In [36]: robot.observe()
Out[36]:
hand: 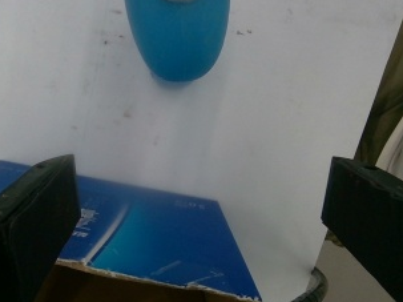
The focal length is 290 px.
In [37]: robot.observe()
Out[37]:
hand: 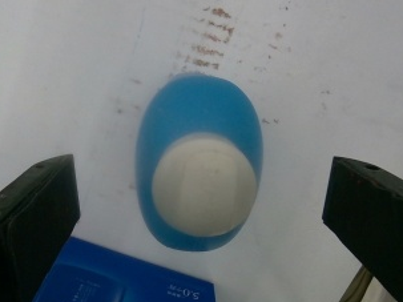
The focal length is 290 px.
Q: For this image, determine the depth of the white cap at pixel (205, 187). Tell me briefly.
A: 8.3 cm, roughly.
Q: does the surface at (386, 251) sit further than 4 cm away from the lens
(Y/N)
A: Y
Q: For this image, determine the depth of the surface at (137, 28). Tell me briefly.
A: Estimated at 25.4 cm.
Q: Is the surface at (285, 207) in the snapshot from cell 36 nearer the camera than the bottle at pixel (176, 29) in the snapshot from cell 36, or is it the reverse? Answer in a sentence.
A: The closer one is the bottle at pixel (176, 29) in the snapshot from cell 36.
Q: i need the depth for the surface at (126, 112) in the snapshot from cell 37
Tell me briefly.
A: Around 27.2 cm.
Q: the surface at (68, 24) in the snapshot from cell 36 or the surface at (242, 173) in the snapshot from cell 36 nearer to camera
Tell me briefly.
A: Closer: the surface at (68, 24) in the snapshot from cell 36
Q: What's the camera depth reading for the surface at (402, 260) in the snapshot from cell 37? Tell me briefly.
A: 7.4 cm, roughly.
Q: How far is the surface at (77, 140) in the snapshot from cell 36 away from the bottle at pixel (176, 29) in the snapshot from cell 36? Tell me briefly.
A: Estimated: 21.4 cm.
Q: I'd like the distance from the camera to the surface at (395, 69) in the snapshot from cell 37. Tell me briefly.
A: Roughly 28.2 cm from the viewpoint.
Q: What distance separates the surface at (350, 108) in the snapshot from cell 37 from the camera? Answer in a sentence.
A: Its depth is about 28.9 cm.
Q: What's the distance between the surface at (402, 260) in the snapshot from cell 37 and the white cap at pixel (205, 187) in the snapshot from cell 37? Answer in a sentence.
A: That's roughly 5.0 cm.
